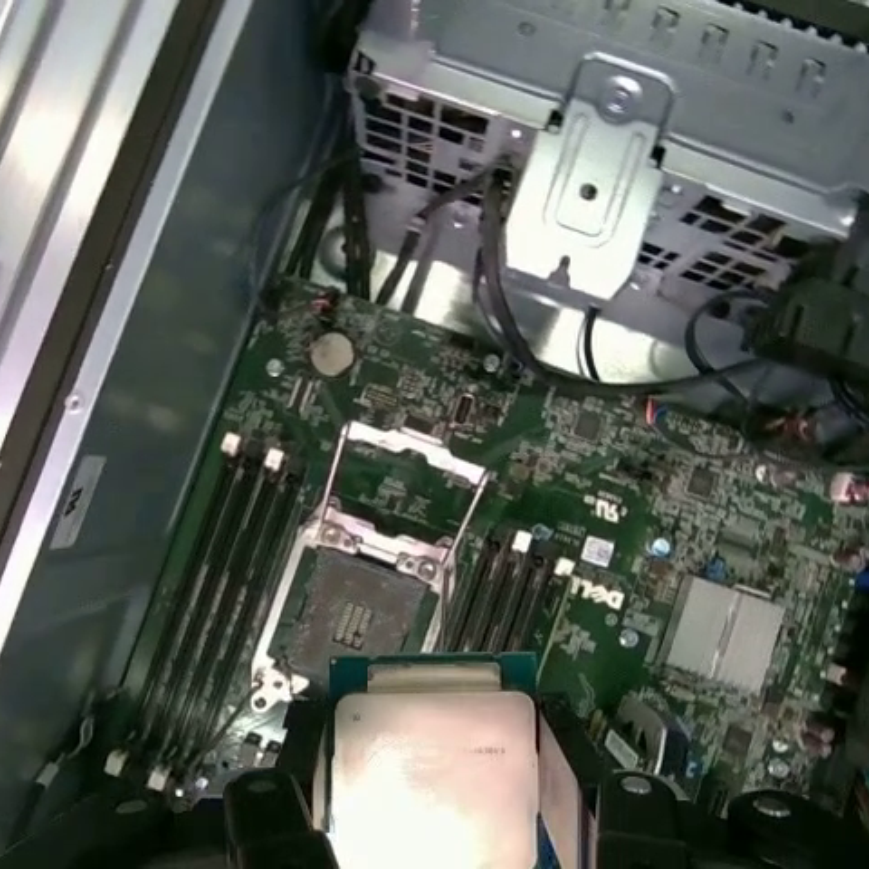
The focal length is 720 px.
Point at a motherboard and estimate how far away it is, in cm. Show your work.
Location: (402, 496)
Edge pixels: (183, 518), (826, 736)
Apparent span = sqrt((826 - 183)**2 + (736 - 518)**2) = 679 px
Real span ~ 30.6 cm
Depth = focal length * real span / apparent span = 720 * 30.6 / 679 = 32.4 cm
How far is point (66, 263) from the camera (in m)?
0.361
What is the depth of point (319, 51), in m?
0.288
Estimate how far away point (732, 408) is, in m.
0.347
